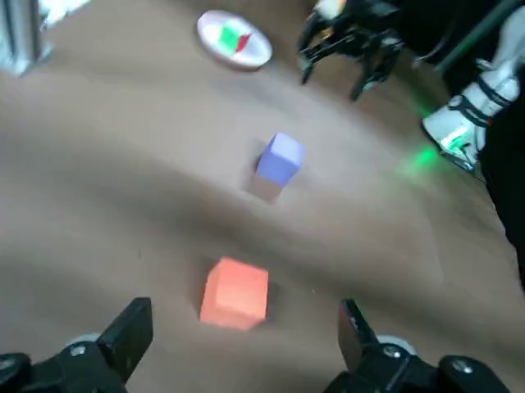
After a quarter turn clockwise of the image, which of the orange block at 235,294 or the purple block at 281,159 lies closer to the right edge?
[A] the orange block [B] the purple block
Answer: [B] the purple block
If a fog effect that thickens with distance were added to this image, which of the purple block at 281,159 or the orange block at 235,294 would look more washed out?
[A] the purple block [B] the orange block
Answer: [A] the purple block
In a Cartesian frame with y pointing up over the image, would subtracting the y of the orange block at 235,294 from the y of the purple block at 281,159 give a negative or positive number?
[A] negative [B] positive
Answer: [B] positive
